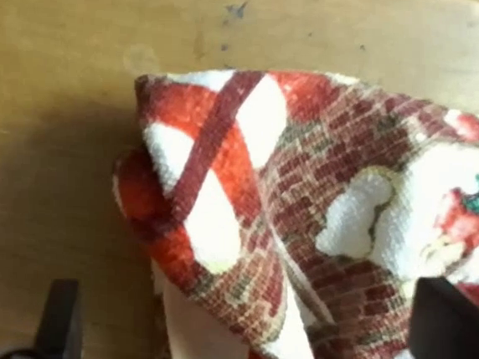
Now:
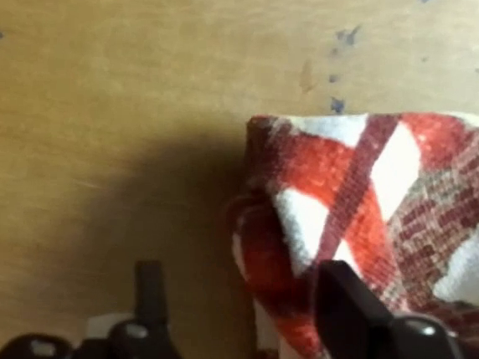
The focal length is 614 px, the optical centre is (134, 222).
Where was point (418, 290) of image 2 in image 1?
[301, 243]
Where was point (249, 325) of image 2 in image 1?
[146, 272]
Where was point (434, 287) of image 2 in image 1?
[316, 240]
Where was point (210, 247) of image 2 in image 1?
[111, 196]
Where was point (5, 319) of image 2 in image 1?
out of view
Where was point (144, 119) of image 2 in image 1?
[51, 74]
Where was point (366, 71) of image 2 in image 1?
[255, 42]
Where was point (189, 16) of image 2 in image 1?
out of view
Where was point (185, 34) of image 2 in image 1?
[89, 1]
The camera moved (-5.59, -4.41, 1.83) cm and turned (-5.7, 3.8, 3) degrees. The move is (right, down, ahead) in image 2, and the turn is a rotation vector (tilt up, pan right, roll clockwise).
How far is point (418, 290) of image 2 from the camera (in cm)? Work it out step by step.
Same point in image 1: (301, 243)
Lens distortion: small
Corrected for the turn = (301, 243) rotated by (5.7, -3.8, -3) degrees = (258, 174)
Disparity in x = 258 - 418 = -160 px
Pixels from centre = 258 - 134 = 124 px
Depth = (focal length * move right - pixels from centre * move ahead) / disparity = (614 * (-5.59) - 124 * 1.83) / (-160) = (-3432.26 - 226.92) / (-160) = -3659.18 / (-160) = 22.9 cm
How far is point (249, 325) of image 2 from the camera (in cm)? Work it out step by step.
Same point in image 1: (146, 272)
Lens distortion: small
Corrected for the turn = (146, 272) rotated by (5.7, -3.8, -3) degrees = (106, 211)
Disparity in x = 106 - 249 = -143 px
Pixels from centre = 106 - 134 = -28 px
Depth = (focal length * move right - pixels from centre * move ahead) / disparity = (614 * (-5.59) - (-28) * 1.83) / (-143) = (-3432.26 - (-51.24)) / (-143) = -3381.02 / (-143) = 23.6 cm
